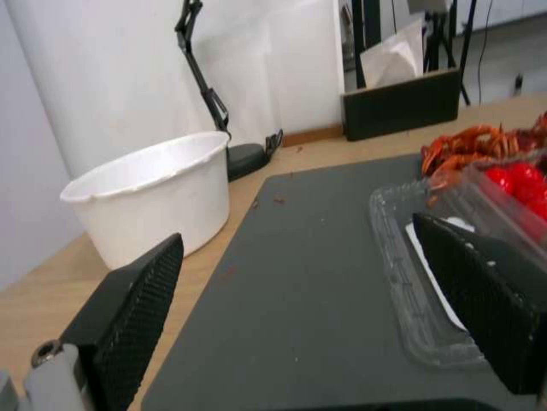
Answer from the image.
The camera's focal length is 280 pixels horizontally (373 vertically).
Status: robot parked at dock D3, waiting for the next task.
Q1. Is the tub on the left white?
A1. Yes, it's white.

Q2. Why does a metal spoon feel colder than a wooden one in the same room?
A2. Metal carries heat away from your hand faster than wood does.

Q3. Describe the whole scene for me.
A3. A dark gripper reaches over a wooden table with a dark grey mat on it. A white tub stands on the left, and a clear plastic container sits on the right near some red and orange items. Behind them are a black stand with a jointed arm and a dark box with white tissue sticking out.

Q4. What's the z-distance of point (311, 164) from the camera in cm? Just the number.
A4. 55.0

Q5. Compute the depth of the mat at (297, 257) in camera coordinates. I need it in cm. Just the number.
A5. 30.2

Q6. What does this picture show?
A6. It shows a gripper's view of a tabletop with a white tub, a dark mat, a clear plastic container and some red items.

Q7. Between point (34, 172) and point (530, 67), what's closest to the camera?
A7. point (34, 172)

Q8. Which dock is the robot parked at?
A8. The robot is parked at dock D3.

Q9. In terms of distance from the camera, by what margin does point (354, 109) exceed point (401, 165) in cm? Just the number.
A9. 14.3

